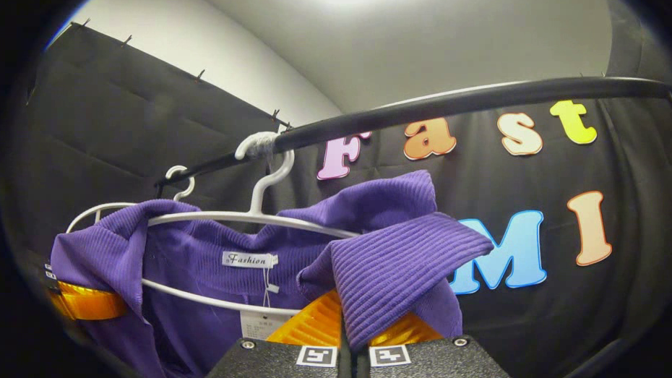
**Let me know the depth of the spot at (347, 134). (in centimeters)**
17.8 cm

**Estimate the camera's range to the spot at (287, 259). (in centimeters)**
20.2 cm

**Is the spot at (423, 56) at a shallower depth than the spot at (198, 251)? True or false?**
false

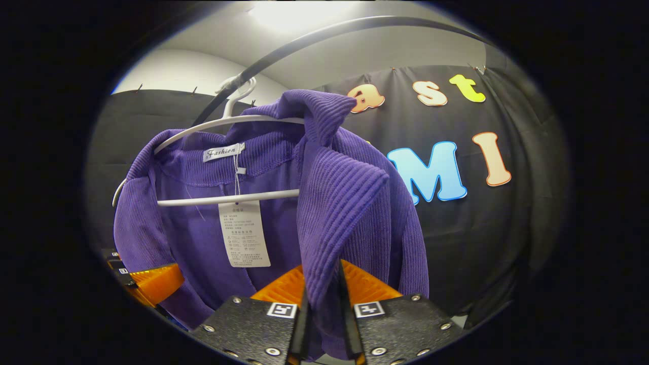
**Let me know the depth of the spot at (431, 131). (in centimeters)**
64.0 cm

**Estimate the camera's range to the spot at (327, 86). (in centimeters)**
98.4 cm

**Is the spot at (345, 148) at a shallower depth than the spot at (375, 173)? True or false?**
false

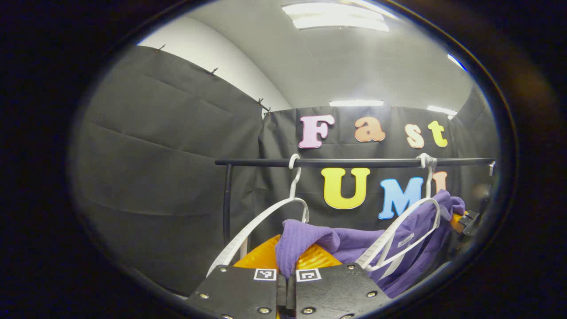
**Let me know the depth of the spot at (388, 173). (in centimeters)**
77.1 cm

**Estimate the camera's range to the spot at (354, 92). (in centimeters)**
220.9 cm

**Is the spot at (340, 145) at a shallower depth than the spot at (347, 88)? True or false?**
true

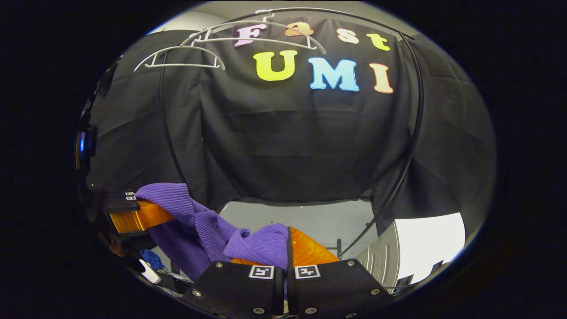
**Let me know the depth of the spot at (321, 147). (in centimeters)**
100.7 cm

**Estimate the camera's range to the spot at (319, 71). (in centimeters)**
77.7 cm

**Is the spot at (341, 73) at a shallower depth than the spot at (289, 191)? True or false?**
true

